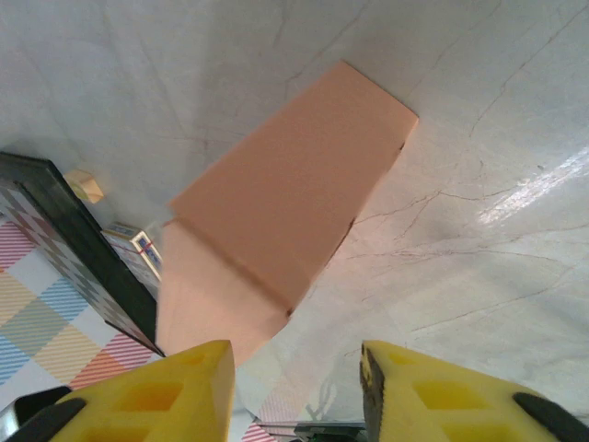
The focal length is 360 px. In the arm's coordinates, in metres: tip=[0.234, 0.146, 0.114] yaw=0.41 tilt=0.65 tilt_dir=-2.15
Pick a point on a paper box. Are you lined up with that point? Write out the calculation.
Paper box: at (256, 227)
Going straight down, the gripper lands at: (424, 153)
Error right in the image: about -0.021 m
Error up in the image: about 0.023 m (as if seen from straight overhead; perspective puts the point's pixel below the landing spot)
Image right, in the arm's axes = (cos(yaw), sin(yaw)) = (cos(0.41), sin(0.41)) = (0.917, 0.399)
Image up, in the arm's axes = (-sin(yaw), cos(yaw)) = (-0.399, 0.917)
Move = error right * image right + error up * image up = -0.021 * (0.917, 0.399) + 0.023 * (-0.399, 0.917) = (-0.028, 0.013) m
Target = tip + move = (0.234, 0.146) + (-0.028, 0.013) = (0.206, 0.159) m
Distance to move = sqrt((-0.028)^2 + 0.013^2) = 0.031 m
Lined up (within 0.02 m)? 0.031 >= 0.02, so no
